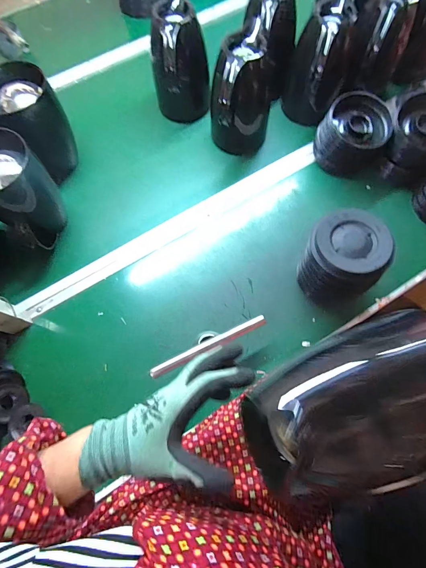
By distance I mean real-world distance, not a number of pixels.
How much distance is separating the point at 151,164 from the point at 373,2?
0.559 meters

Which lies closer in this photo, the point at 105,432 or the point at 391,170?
the point at 105,432

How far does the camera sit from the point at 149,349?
552 mm

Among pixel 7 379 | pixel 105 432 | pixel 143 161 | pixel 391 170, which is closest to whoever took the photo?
pixel 105 432

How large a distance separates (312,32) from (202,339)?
63.0cm

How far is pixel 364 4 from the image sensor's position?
0.621 m

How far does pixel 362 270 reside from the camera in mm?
443

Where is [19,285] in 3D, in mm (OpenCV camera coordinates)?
(-381, 2, 597)

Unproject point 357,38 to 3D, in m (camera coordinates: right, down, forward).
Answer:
(0.306, -0.520, 0.643)

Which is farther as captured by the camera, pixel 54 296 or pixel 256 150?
pixel 256 150

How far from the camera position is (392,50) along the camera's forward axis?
0.644m

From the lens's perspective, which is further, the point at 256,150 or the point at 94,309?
the point at 256,150

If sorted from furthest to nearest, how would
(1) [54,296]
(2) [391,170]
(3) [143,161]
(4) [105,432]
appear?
1. (3) [143,161]
2. (2) [391,170]
3. (1) [54,296]
4. (4) [105,432]

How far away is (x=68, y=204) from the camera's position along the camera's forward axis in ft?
2.125

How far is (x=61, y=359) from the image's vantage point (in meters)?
0.551

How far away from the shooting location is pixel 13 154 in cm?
50.6

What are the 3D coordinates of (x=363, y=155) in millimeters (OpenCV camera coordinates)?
(312, -266, 628)

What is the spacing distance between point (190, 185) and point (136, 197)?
0.129m

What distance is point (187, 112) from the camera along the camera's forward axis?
71.2 centimetres

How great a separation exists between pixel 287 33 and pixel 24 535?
880mm

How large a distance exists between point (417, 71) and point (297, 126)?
32.2cm

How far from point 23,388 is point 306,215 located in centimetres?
62.8

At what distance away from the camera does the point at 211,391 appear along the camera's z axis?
30.1cm
